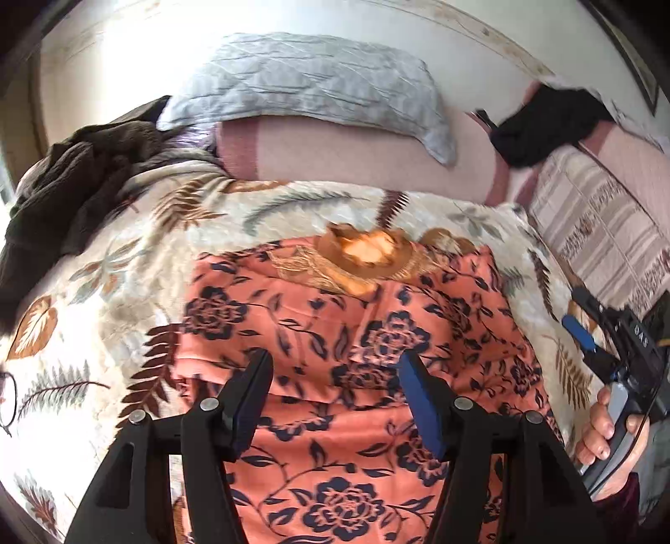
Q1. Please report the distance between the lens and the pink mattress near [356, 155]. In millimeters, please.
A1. 514

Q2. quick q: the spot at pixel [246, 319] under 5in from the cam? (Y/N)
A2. N

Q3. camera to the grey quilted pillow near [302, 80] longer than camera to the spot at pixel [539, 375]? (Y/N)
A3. Y

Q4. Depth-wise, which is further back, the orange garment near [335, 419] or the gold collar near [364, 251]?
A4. gold collar

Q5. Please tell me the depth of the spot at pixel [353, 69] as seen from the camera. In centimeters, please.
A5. 36.7

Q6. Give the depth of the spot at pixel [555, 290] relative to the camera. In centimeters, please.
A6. 43.0

